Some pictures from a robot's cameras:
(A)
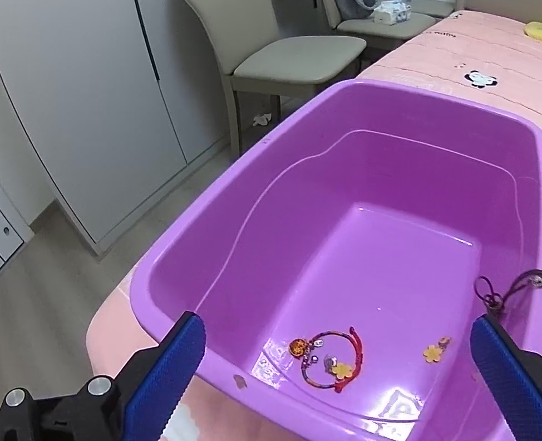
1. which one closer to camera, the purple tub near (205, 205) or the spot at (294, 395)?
purple tub near (205, 205)
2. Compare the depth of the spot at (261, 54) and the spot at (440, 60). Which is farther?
spot at (261, 54)
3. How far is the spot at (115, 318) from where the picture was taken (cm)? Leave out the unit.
44.2
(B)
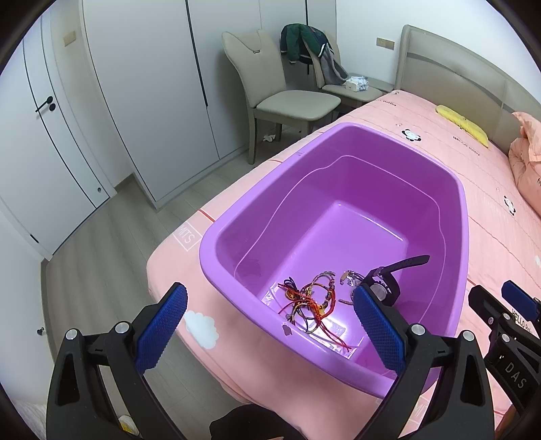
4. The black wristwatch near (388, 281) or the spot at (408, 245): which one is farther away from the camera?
spot at (408, 245)
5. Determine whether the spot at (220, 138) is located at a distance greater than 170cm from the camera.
No
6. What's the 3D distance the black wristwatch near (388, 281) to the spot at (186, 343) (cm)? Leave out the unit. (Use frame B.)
34.2
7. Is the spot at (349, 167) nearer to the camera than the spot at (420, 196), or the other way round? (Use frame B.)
spot at (420, 196)
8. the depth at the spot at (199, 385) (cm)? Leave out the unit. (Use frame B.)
61.1
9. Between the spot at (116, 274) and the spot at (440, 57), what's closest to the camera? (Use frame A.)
spot at (440, 57)
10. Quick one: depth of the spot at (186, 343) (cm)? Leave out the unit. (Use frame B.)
29.5
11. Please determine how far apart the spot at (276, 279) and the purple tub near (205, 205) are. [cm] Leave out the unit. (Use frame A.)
14.6
